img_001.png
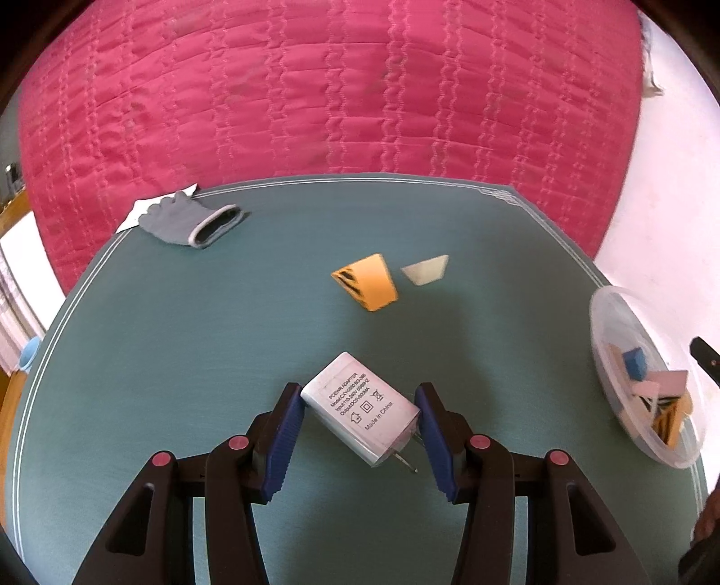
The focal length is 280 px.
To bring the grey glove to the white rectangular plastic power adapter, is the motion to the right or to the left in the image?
right
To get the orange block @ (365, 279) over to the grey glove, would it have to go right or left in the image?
left
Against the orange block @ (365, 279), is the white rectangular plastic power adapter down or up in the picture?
down
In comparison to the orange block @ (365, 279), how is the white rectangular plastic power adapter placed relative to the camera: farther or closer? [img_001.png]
closer
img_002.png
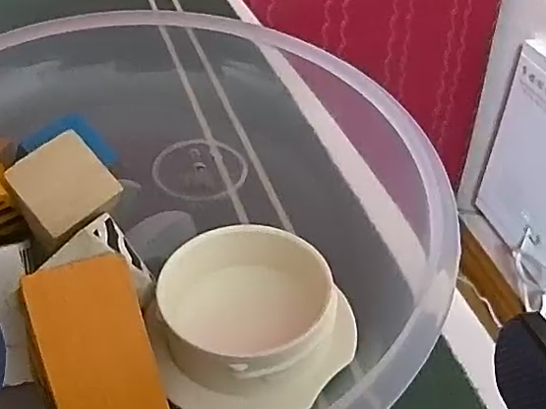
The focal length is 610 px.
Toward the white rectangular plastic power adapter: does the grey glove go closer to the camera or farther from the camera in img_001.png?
closer
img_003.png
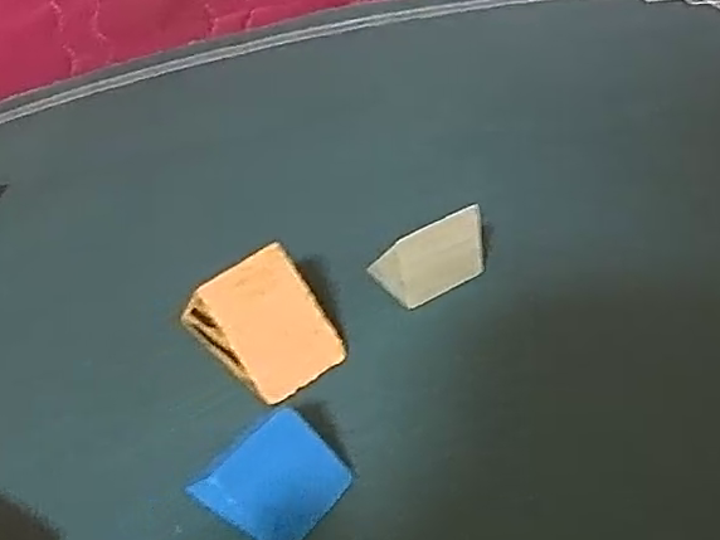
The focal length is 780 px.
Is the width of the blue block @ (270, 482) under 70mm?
Yes.
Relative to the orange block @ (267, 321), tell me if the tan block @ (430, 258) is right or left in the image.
right
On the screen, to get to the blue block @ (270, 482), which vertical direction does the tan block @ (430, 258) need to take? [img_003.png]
down
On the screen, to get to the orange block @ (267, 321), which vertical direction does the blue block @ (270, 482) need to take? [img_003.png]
up
